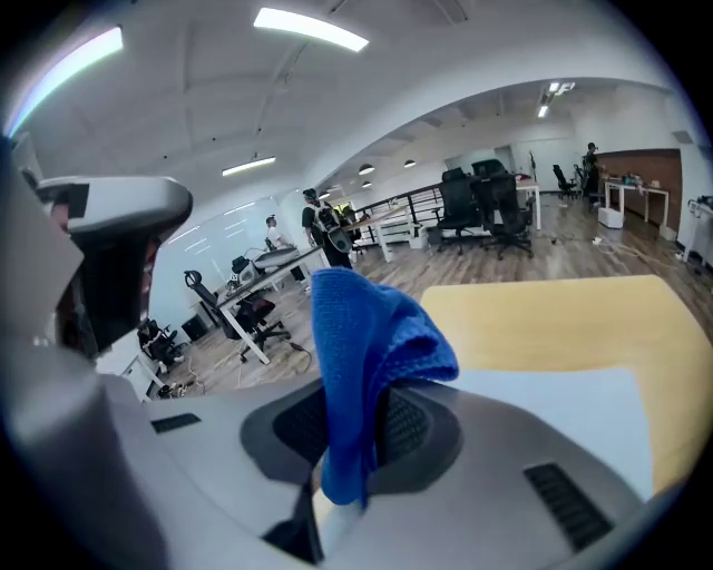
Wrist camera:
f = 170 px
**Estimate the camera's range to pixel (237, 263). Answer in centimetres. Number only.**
370.5

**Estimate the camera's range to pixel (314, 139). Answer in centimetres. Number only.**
337.2

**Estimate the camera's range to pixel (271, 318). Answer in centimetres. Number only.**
252.2

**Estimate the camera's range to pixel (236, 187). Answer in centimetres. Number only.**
354.3

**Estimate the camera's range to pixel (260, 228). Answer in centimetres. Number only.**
425.2

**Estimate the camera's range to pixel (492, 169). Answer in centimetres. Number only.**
110.8

